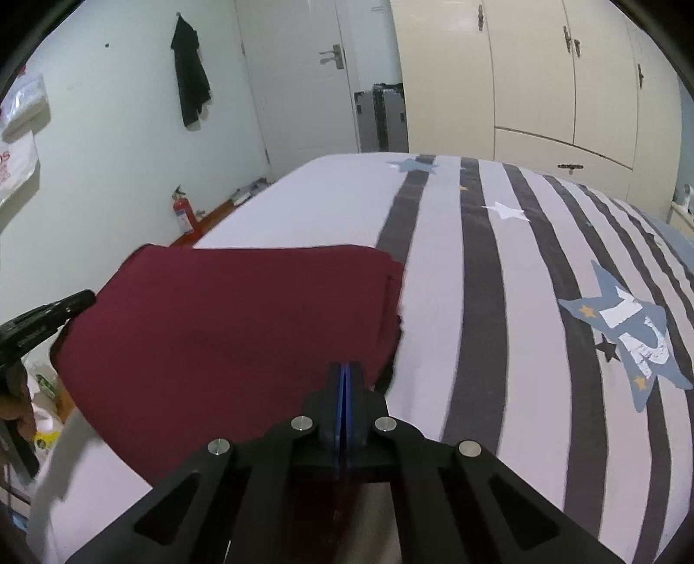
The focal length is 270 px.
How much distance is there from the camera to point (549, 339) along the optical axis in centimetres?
17.5

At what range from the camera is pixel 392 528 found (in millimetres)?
105

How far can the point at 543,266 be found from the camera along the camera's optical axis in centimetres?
23.5

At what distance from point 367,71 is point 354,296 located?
5.738 feet

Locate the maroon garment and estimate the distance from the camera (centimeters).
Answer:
(226,329), 14.3 centimeters

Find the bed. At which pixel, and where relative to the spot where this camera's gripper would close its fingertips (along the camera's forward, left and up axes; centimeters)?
(477,303), offset (8.5, -11.3, 3.3)

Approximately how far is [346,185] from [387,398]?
385 millimetres

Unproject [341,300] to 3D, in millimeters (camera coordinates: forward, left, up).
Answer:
(143, 3, 0)

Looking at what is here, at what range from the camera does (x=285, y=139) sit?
5.619ft

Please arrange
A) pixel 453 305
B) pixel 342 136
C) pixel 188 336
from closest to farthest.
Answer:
pixel 188 336, pixel 453 305, pixel 342 136

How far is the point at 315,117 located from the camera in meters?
1.53

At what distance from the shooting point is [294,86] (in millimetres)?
1380

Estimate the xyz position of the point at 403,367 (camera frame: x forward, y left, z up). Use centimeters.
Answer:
(18.4, -4.0, -4.8)

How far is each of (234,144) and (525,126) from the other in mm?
1845

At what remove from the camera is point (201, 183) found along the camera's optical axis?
1.48 m

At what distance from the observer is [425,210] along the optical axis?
0.34 metres

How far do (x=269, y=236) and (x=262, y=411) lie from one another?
284 mm

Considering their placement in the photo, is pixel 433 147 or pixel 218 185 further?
pixel 218 185

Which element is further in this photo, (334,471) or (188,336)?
(188,336)
